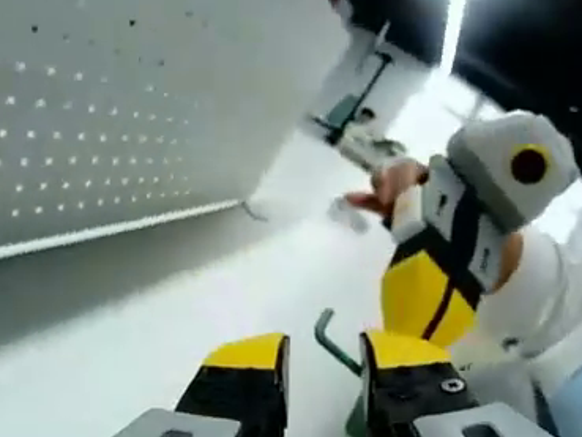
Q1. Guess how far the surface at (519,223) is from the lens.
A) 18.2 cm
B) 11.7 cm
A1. A

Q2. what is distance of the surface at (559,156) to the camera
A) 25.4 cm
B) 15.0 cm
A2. B

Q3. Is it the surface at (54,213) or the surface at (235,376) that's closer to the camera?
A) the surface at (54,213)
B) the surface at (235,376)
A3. B

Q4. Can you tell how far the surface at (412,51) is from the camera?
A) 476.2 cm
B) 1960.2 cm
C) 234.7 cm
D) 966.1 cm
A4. A

